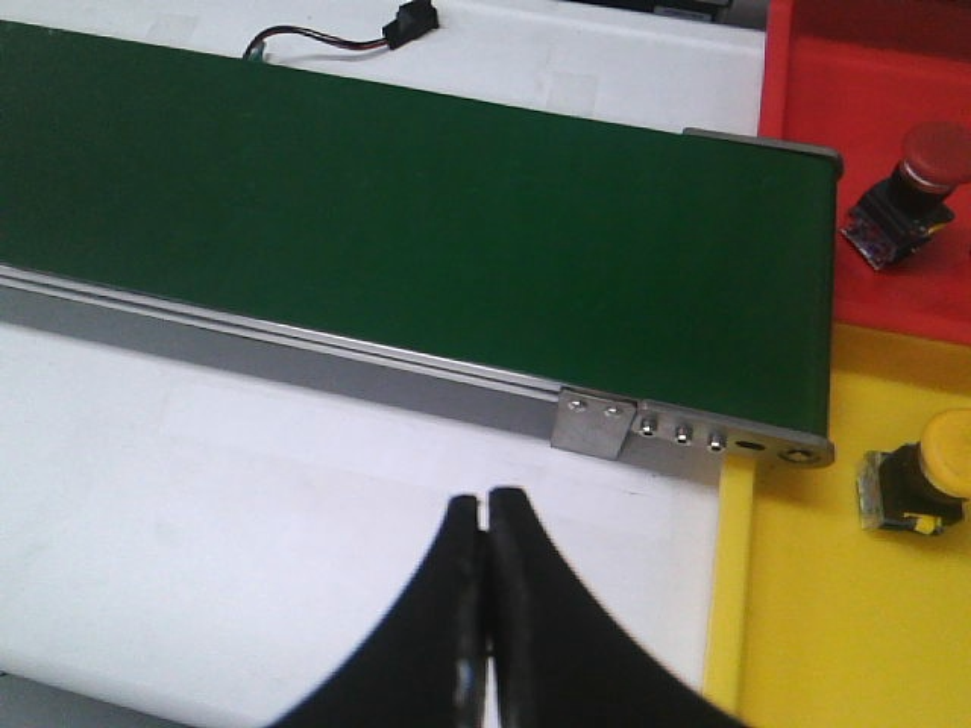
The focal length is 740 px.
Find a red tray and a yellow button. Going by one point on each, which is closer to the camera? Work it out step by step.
Red tray: at (861, 69), depth ≈ 49.1 cm
Yellow button: at (945, 440), depth ≈ 29.6 cm
Compare the depths: 29.6 < 49.1
Answer: yellow button
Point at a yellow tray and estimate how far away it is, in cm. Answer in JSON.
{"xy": [841, 625], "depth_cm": 33.0}
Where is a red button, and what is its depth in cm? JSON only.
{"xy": [935, 144], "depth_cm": 36.1}
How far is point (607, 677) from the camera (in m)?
0.068
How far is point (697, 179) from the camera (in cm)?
36.4
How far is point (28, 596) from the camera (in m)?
0.350
